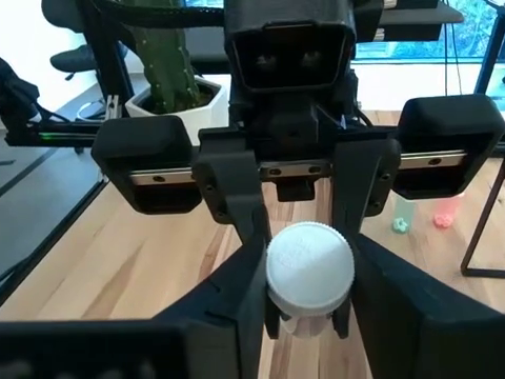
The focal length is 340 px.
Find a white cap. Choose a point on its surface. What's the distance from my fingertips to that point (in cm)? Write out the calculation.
Where the fingertips would meet: at (310, 248), depth ~ 10.9 cm
White cap: at (310, 261), depth ~ 9.3 cm
Forward = object depth - fingertip depth = 9.3 - 10.9 = -1.6 cm
Right of the fingertips ~ -0.1 cm
Down from the fingertips ~ 0.1 cm
Total distance = sqrt(forward**2 + right**2 + down**2) = sqrt((-1.6)**2 + (-0.1)**2 + 0.1**2) = 1.6 cm
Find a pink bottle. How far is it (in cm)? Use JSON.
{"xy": [446, 220], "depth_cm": 44.4}
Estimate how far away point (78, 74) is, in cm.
275.6
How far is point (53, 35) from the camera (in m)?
2.495
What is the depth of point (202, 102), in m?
0.499
